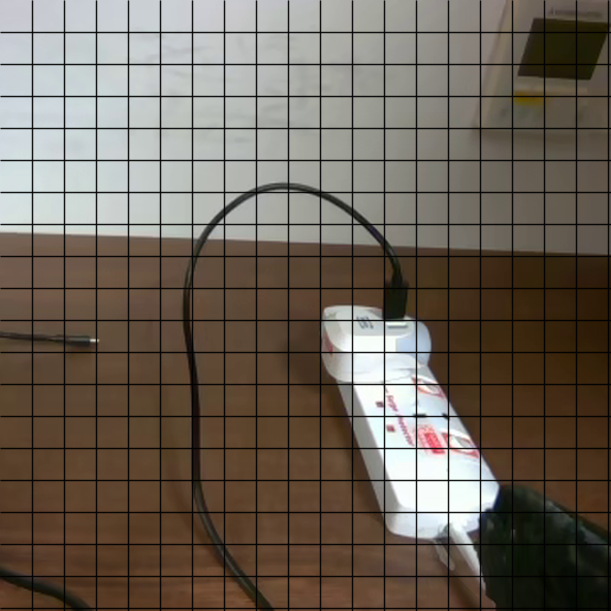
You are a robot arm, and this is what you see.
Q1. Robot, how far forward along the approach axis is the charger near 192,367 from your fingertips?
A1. 26.8 cm along the approach axis.

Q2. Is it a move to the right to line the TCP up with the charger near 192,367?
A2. no

